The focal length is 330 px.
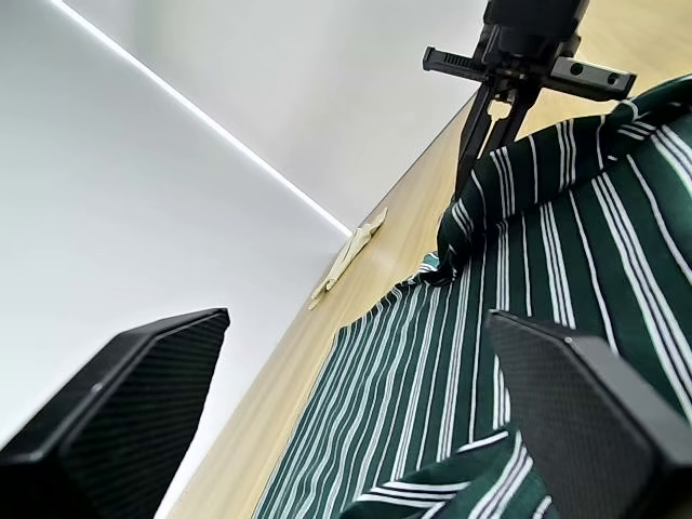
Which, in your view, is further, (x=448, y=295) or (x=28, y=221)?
(x=28, y=221)

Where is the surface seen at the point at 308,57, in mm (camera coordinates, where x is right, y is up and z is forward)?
(-102, 565, 838)

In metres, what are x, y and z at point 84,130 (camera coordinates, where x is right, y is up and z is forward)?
(-0.645, 0.364, 0.797)

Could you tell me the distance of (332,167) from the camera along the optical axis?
3.288ft

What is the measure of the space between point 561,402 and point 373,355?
288 mm

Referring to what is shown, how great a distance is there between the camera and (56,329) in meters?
0.59

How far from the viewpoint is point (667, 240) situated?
0.476 ft

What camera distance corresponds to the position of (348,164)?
0.98 meters

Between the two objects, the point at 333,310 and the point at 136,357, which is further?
the point at 333,310

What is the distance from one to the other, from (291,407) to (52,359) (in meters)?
0.45

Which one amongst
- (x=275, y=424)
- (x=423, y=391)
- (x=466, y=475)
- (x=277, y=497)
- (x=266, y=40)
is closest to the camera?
(x=466, y=475)

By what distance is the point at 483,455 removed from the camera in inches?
6.01

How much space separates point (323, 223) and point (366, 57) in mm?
478

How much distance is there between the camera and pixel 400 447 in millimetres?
219

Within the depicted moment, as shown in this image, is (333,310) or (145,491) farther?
(333,310)

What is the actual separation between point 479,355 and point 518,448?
0.07 metres

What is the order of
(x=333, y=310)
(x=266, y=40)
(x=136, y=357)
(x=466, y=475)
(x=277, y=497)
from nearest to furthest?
(x=136, y=357)
(x=466, y=475)
(x=277, y=497)
(x=333, y=310)
(x=266, y=40)

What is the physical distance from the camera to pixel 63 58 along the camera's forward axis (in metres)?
0.85

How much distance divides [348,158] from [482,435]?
0.92 metres

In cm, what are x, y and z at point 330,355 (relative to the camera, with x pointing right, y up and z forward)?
(-2.7, -10.9, 46.6)

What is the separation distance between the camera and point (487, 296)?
0.778 ft

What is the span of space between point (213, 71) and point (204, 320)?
1104 millimetres

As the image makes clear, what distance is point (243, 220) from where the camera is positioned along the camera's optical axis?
36.56 inches
